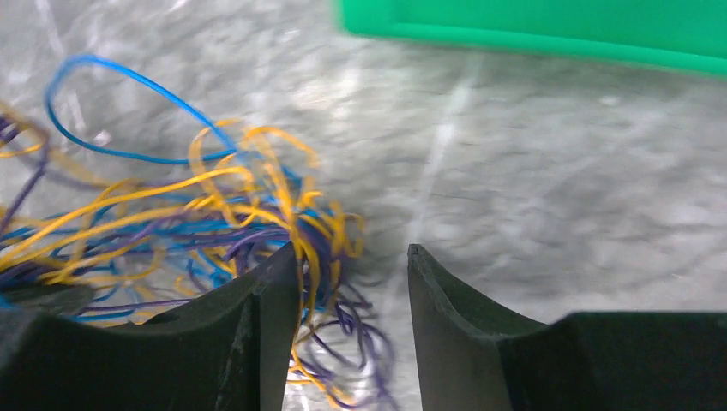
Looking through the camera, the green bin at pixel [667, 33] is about 0.088 m away.
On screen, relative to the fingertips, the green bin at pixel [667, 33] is higher.
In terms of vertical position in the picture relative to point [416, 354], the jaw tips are further up.
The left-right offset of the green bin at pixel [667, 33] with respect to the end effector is 0.077 m right.
